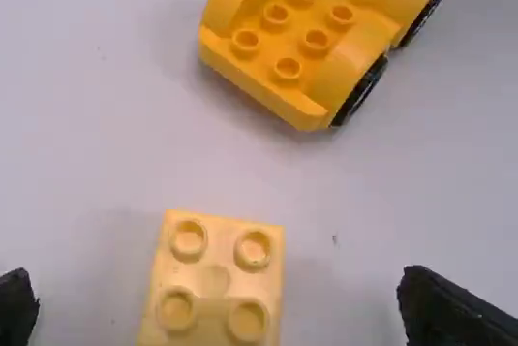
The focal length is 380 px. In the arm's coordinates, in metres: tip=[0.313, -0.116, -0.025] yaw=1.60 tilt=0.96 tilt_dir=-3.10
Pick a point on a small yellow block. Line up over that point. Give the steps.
Small yellow block: pixel (213, 303)
Where the gripper would land: (218, 288)
Offset right in the image: about -0.001 m
Offset up in the image: about -0.004 m
Image right, in the arm's axes = (cos(yaw), sin(yaw)) = (cos(1.60), sin(1.60)) = (-0.029, 1.000)
Image up, in the arm's axes = (-sin(yaw), cos(yaw)) = (-1.000, -0.029)
Move = offset right * image right + offset up * image up = -0.001 * (-0.029, 1.000) + (-0.004) * (-1.000, -0.029) = (0.004, -0.001) m
Target = tip + move = (0.313, -0.116) + (0.004, -0.001) = (0.317, -0.117) m
Distance to move = sqrt(0.004^2 + (-0.001)^2) = 0.004 m
Already lined up (within 0.02 m)? 0.004 < 0.02, so yes
